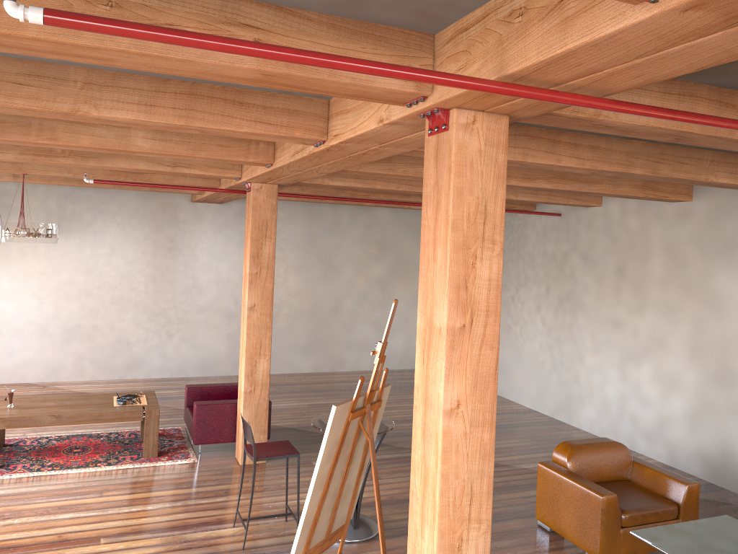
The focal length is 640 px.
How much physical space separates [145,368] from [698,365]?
335 inches

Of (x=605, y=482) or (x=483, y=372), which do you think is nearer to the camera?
(x=483, y=372)

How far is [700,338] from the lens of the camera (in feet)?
23.8

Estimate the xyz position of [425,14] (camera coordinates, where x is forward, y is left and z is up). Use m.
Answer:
(2.58, -0.23, 0.94)

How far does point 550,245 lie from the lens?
975 centimetres

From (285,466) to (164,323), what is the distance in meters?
5.01

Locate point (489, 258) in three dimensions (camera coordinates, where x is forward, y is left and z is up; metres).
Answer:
(2.95, -0.56, -0.05)

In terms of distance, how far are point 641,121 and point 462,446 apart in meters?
1.86

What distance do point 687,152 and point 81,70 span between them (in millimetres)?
4656

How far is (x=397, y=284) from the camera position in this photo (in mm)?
12771

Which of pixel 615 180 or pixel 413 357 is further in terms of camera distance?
pixel 413 357

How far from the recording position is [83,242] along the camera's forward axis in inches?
417

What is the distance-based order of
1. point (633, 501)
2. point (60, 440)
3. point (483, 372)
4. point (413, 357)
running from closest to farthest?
point (483, 372), point (633, 501), point (60, 440), point (413, 357)

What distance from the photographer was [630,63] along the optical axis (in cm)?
211

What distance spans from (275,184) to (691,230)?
4809 millimetres

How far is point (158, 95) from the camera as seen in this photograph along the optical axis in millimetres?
3779

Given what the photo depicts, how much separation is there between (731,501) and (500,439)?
2.68 m

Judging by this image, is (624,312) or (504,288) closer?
(624,312)

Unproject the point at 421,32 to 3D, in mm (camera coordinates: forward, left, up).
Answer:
(2793, -229, 938)

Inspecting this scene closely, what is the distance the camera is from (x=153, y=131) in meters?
5.16

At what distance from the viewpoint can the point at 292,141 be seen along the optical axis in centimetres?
427

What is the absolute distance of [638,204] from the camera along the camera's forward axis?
8159 millimetres

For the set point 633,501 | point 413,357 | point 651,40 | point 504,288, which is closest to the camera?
point 651,40
